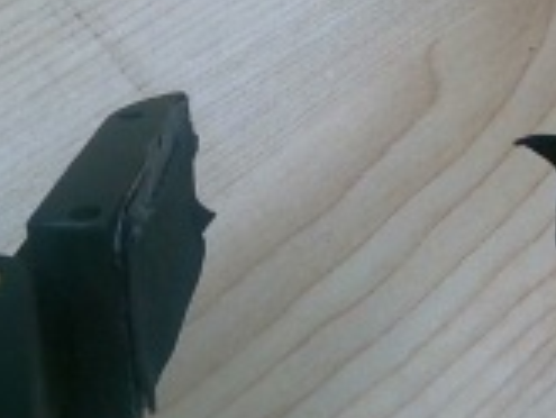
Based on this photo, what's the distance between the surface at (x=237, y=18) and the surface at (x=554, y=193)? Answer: 94 millimetres
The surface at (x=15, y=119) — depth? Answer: 174 millimetres
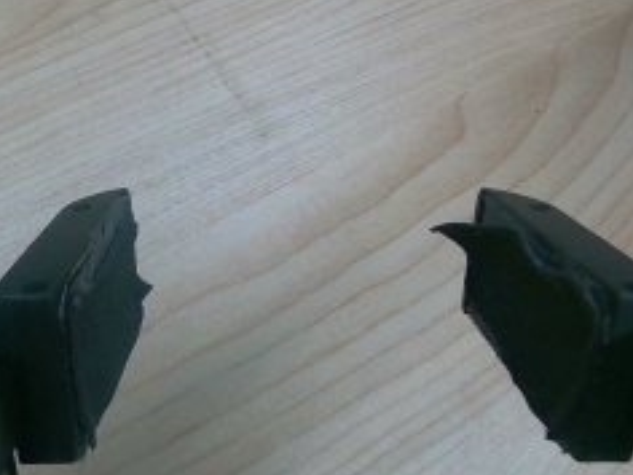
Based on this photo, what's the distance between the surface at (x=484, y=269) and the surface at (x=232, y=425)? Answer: 76 millimetres
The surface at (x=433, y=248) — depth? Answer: 180 millimetres
